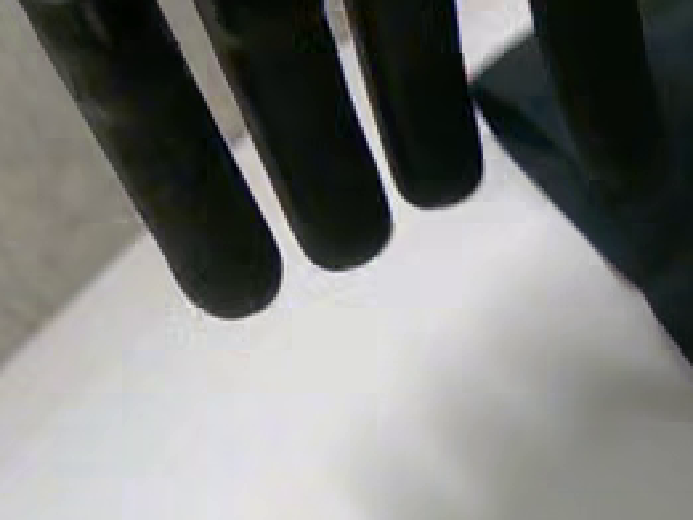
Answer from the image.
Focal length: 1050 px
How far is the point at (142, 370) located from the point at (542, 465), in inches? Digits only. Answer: 9.9
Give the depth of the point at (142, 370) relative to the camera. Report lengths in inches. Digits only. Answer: 17.0
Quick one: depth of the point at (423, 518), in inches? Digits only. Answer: 8.8
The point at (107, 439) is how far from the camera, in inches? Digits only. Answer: 15.6
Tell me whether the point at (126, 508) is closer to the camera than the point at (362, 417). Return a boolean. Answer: false
